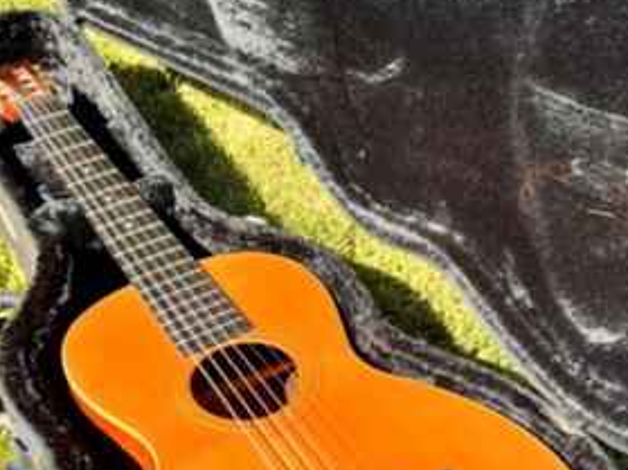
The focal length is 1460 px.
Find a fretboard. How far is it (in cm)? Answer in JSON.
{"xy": [133, 232], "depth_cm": 150.8}
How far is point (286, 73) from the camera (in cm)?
159.2
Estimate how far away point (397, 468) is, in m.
1.303
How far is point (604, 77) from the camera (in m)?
1.236
